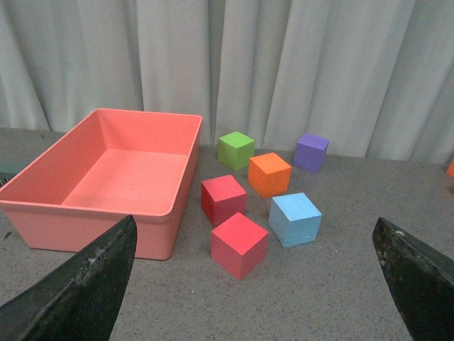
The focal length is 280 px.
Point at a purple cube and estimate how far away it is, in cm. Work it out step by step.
Position in the image: (311, 145)
Edge pixels: (305, 168), (315, 135)
Apparent size = √((315 − 305)² + (168 − 135)²) = 34 px
True size ≈ 7.9 cm
Distance from the camera = focal length × true size / apparent size = 280 × 7.9 / 34 = 65.1 cm
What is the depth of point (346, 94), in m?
0.64
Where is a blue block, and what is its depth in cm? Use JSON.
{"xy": [294, 219], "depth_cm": 42.8}
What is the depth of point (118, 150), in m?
0.68
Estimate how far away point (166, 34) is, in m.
0.61
